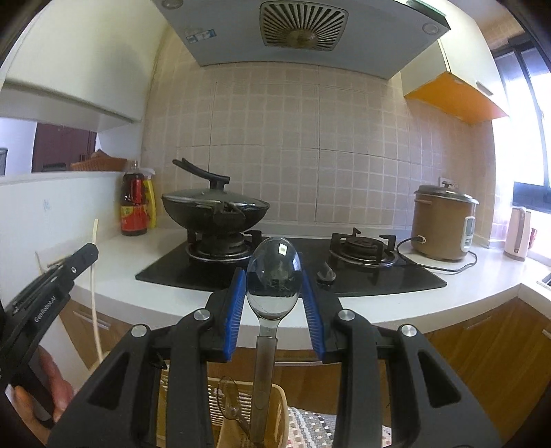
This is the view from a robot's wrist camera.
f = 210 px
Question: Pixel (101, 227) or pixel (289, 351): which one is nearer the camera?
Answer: Pixel (289, 351), it seems.

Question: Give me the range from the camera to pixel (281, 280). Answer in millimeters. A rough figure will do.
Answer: I'd say 121 millimeters.

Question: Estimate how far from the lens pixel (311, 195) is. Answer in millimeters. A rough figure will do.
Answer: It's roughly 842 millimeters from the lens.

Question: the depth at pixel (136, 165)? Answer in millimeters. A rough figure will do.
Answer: 689 millimeters.

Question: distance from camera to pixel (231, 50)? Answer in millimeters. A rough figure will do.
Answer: I'd say 642 millimeters.

